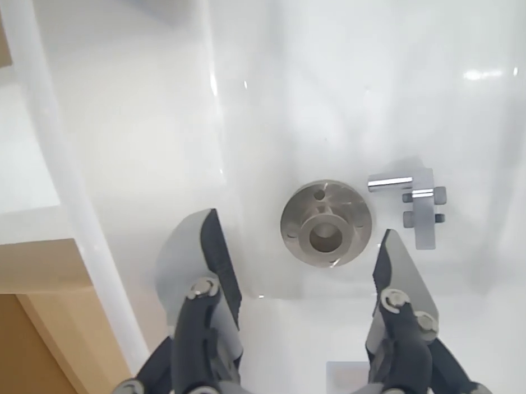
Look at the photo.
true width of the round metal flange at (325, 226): 0.052 m.
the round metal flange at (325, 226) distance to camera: 0.152 m.
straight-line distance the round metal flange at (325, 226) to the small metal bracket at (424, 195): 0.054 m.
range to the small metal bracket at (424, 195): 0.138 m.
